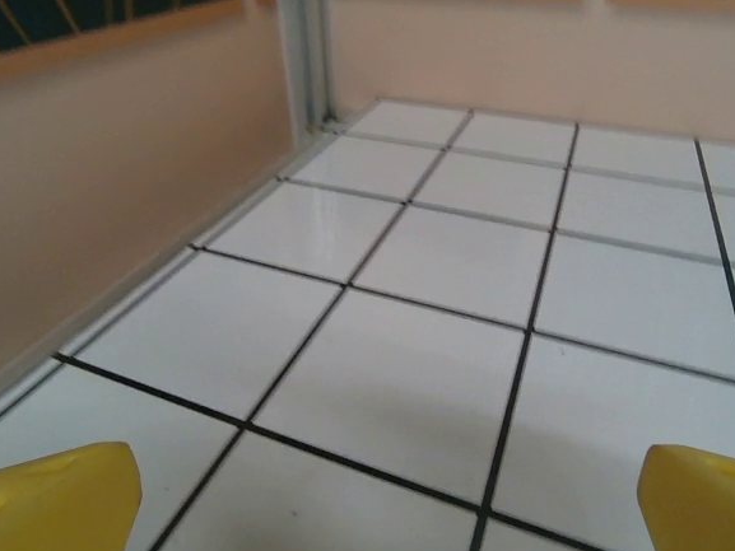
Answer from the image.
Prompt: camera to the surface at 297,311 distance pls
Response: 264 mm or so.

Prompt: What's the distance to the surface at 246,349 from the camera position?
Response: Estimated at 243 mm.

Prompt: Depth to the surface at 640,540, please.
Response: 165 mm or so.

